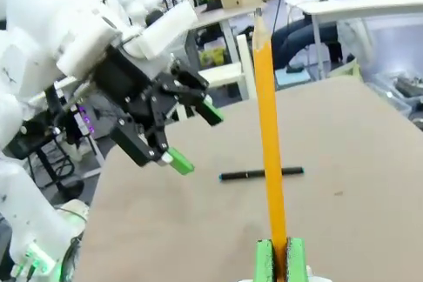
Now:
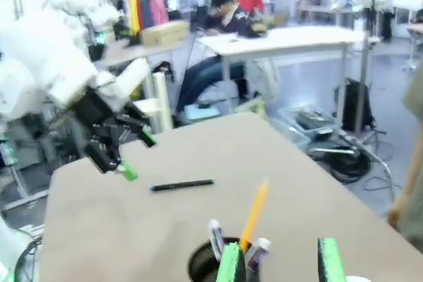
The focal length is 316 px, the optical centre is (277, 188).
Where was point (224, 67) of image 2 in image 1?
[314, 28]
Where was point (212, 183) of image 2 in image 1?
[302, 171]
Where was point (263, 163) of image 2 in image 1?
[371, 144]
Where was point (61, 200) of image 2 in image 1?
[108, 190]
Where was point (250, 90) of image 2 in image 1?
[343, 54]
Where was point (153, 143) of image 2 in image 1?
[220, 118]
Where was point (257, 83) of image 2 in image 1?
[351, 47]
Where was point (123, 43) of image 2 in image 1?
[202, 8]
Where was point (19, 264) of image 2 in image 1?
[68, 255]
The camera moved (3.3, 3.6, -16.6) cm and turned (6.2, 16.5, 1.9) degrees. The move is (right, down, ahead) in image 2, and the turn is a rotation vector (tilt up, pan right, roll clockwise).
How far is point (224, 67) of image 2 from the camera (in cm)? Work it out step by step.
In image 1: (314, 28)
Lens distortion: too large to triangulate
Estimated depth ≈ 177.9 cm
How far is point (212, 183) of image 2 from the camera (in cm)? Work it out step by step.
In image 1: (302, 171)
Lens distortion: small
Corrected for the turn = (302, 171) rotated by (-6.2, -16.5, -1.9) degrees = (210, 206)
Shift in y = 206 − 183 = 23 px
Pixels from centre = 206 − 188 = 18 px
Depth = (focal length × move down − pixels from centre × move ahead) ÷ shift = (316 × 3.6 − 18 × (-16.6)) ÷ 23 = (1137.6 − (-298.8)) ÷ 23 = 1436.4 ÷ 23 = 62.5 cm
